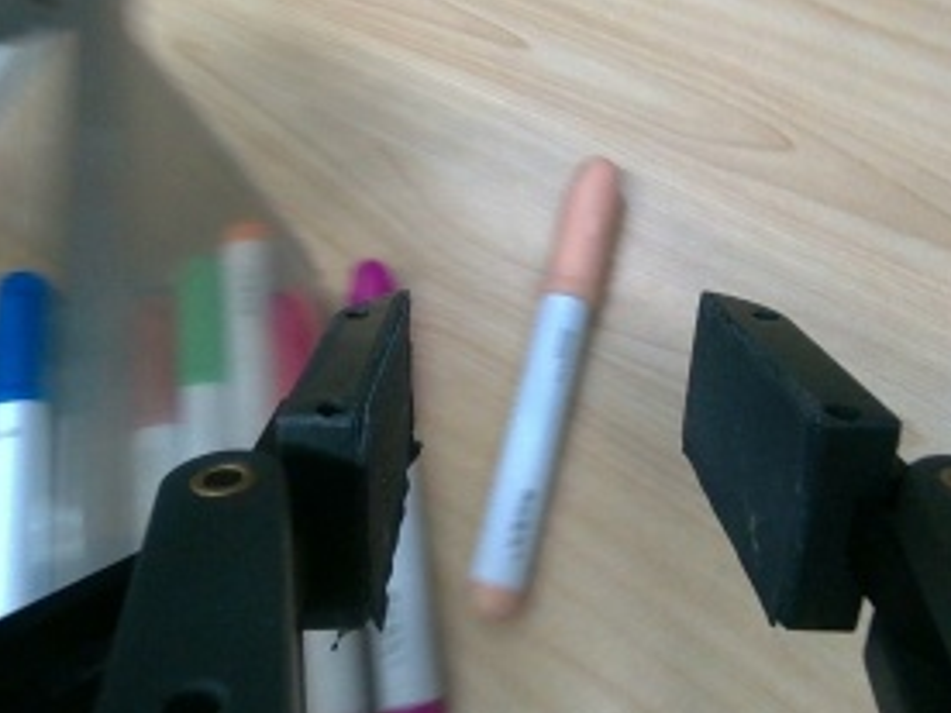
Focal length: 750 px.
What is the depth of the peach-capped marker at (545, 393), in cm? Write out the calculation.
True span ~ 13.7 cm
Edge pixels: (490, 613), (605, 159)
Span in the image = sqrt((605 - 490)**2 + (613 - 159)**2) = 468 px
Depth = focal length * true span / span in the image = 750 * 13.7 / 468 = 22.0 cm
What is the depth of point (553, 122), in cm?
25.1
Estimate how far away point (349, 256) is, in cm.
25.4
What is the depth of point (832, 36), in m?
0.23
